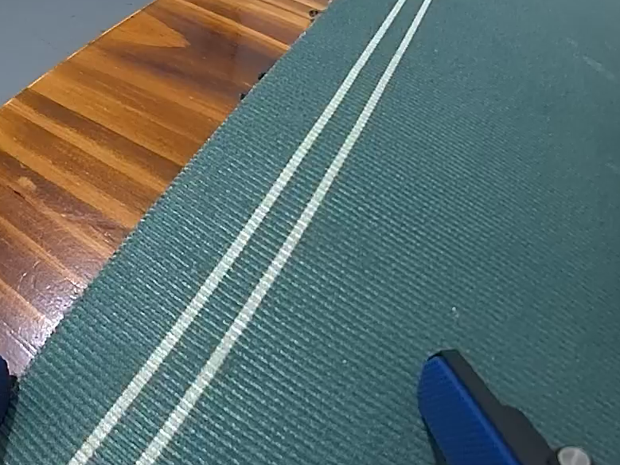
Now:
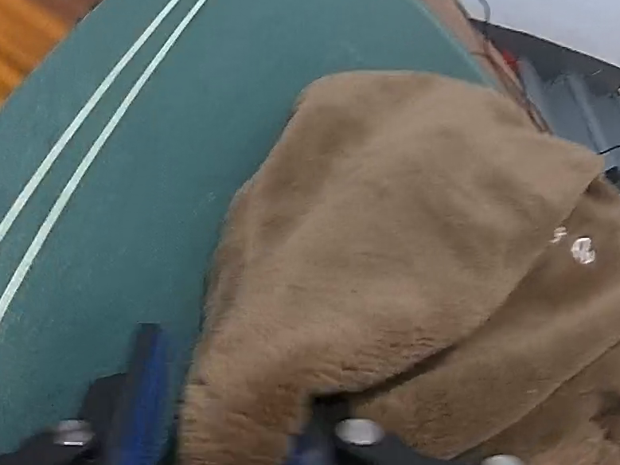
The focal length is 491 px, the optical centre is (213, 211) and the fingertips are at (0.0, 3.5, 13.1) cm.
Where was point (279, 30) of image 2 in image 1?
[503, 55]
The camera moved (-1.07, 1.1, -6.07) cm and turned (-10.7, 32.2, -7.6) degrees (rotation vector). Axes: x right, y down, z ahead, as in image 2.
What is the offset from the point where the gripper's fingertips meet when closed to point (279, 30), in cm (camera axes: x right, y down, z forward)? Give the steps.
Match in image 1: (503, 55)
Lens distortion: too large to triangulate
Depth ~ 29.3 cm
Right of the camera ~ 4.2 cm
Down from the camera ~ -11.4 cm
Offset = (right, down, depth) - fingertips = (4.2, -11.4, 29.3) - (0.0, 3.5, 13.1) = (4.2, -14.9, 16.2) cm
Would closing now pinch that exact spot? no
